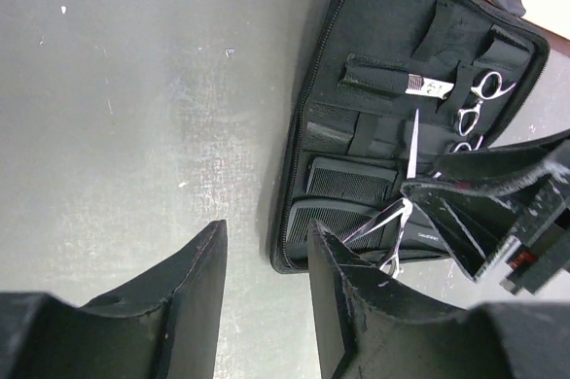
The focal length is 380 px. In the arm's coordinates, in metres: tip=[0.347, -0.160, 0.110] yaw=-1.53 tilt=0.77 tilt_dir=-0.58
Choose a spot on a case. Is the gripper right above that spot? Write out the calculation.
Case: at (398, 22)
Where the gripper would land: (191, 177)
Offset right in the image ≈ 0.141 m
Offset up in the image ≈ 0.092 m
Image right, in the arm's axes = (cos(yaw), sin(yaw)) = (cos(-1.53), sin(-1.53)) = (0.041, -0.999)
Image up, in the arm's axes = (-sin(yaw), cos(yaw)) = (0.999, 0.041)
Move = offset right · image right + offset up · image up = 0.141 · (0.041, -0.999) + 0.092 · (0.999, 0.041) = (0.098, -0.137) m
New position = tip + move = (0.347, -0.160) + (0.098, -0.137) = (0.445, -0.297) m
Length of the move = √(0.098² + (-0.137)²) = 0.168 m
Lined up (within 0.02 m)? 0.168 ≥ 0.02, so no
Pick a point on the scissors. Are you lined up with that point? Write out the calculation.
Scissors: at (400, 209)
Where the gripper would land: (191, 177)
Offset right in the image ≈ 0.162 m
Offset up in the image ≈ -0.045 m
Image right, in the arm's axes = (cos(yaw), sin(yaw)) = (cos(-1.53), sin(-1.53)) = (0.041, -0.999)
Image up, in the arm's axes = (-sin(yaw), cos(yaw)) = (0.999, 0.041)
Move = offset right · image right + offset up · image up = 0.162 · (0.041, -0.999) + (-0.045) · (0.999, 0.041) = (-0.038, -0.164) m
New position = tip + move = (0.347, -0.160) + (-0.038, -0.164) = (0.309, -0.324) m
Length of the move = √((-0.038)² + (-0.164)²) = 0.168 m
Lined up (within 0.02 m)? 0.168 ≥ 0.02, so no
